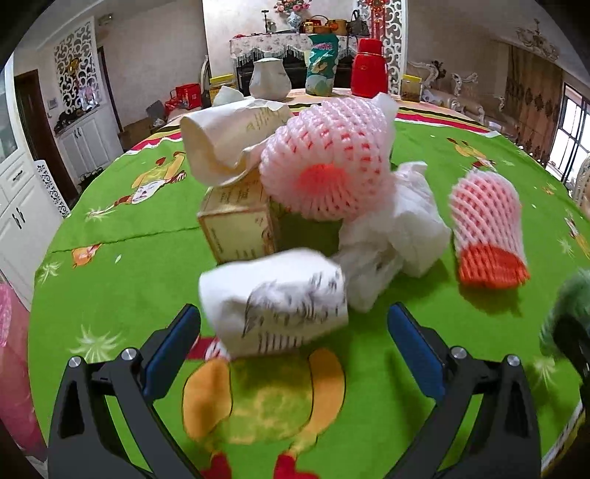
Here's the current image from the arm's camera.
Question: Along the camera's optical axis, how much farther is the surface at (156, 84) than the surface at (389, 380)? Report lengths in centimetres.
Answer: Approx. 235.8 centimeters.

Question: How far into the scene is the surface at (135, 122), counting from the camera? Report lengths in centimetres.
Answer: Approx. 271.6 centimeters.

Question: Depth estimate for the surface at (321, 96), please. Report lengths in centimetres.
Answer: Approx. 63.9 centimeters.

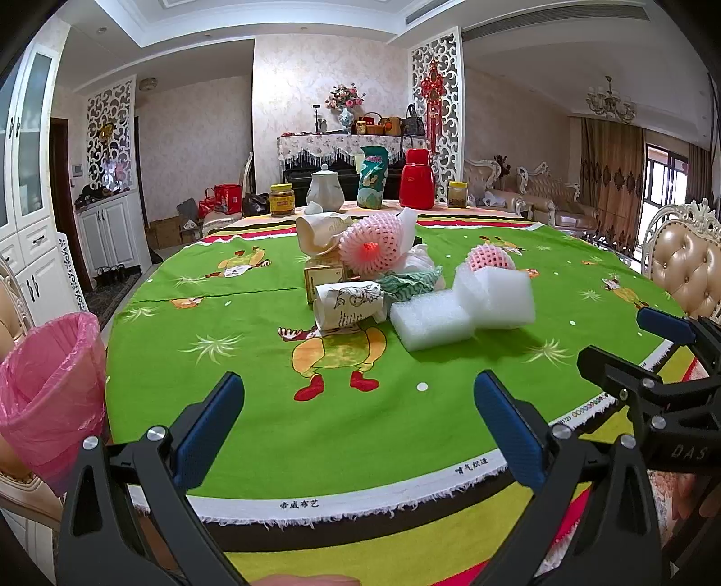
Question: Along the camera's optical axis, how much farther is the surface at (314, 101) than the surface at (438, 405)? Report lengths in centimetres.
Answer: Approx. 217.5 centimeters.

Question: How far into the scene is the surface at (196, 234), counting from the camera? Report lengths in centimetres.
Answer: Approx. 344.9 centimeters.

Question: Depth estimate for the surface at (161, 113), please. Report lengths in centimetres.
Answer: Approx. 254.0 centimeters.

